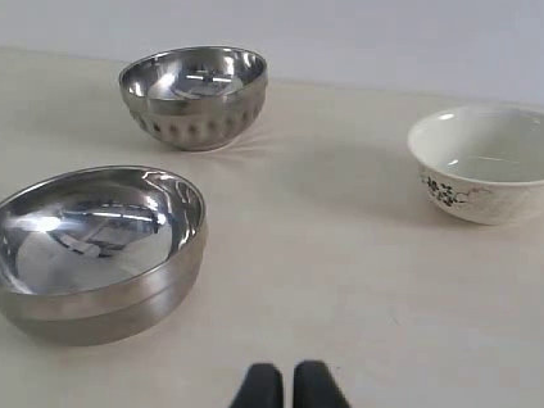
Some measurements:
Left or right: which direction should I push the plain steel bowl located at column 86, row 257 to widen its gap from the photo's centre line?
Left.
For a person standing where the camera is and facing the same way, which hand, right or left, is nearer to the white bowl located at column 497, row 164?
Right.
